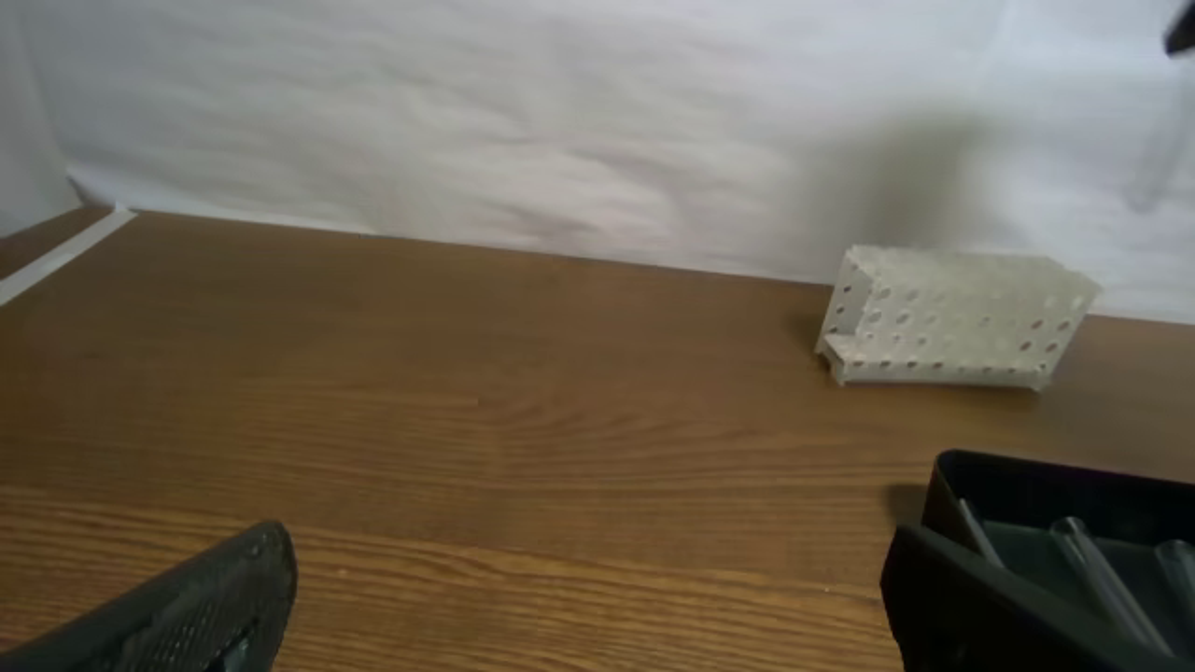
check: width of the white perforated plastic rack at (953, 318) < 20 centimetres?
yes
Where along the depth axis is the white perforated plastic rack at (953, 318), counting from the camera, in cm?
44.1 centimetres
